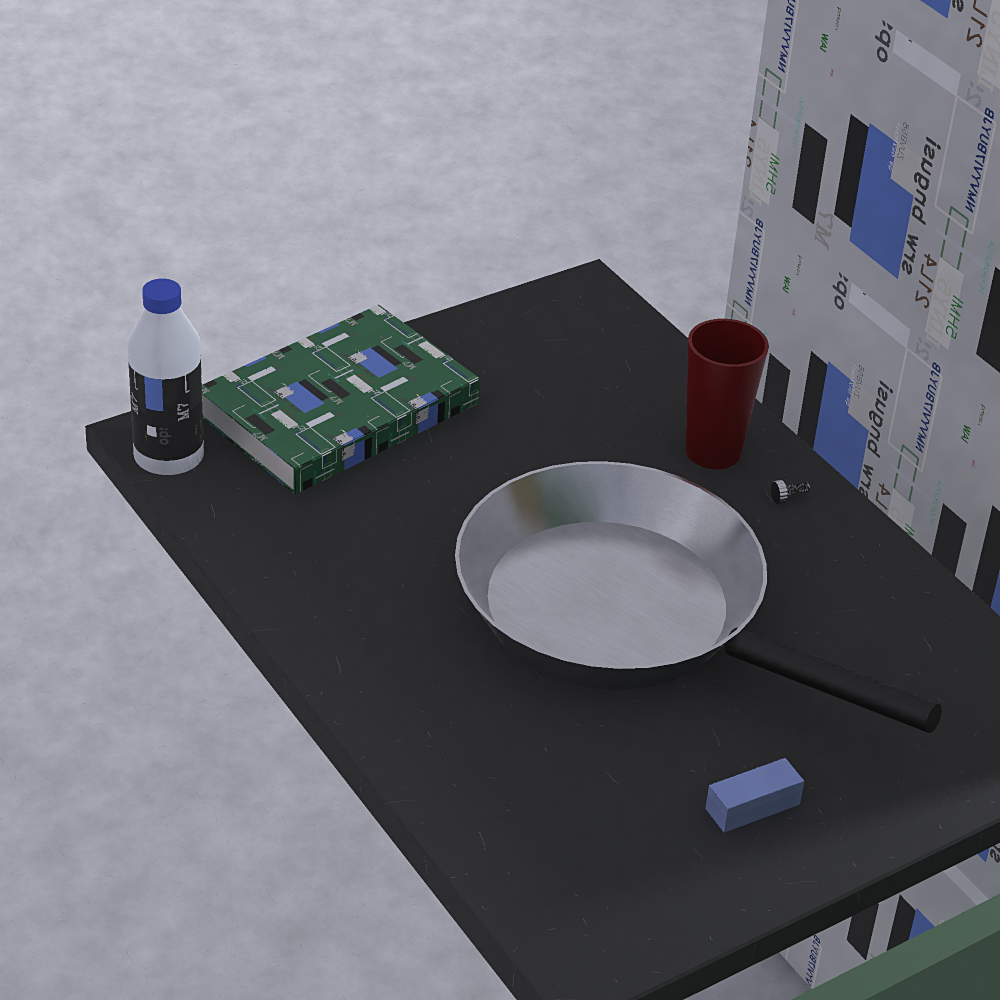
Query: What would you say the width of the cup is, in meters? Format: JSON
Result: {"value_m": 0.06}
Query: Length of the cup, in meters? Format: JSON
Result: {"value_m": 0.12}
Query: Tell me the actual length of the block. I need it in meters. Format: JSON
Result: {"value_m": 0.07}
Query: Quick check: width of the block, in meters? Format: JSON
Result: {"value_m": 0.03}
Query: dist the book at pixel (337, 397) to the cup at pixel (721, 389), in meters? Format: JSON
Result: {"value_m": 0.32}
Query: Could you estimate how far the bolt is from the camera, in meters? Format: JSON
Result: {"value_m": 1.99}
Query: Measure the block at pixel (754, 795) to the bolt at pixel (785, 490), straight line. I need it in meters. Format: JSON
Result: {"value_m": 0.35}
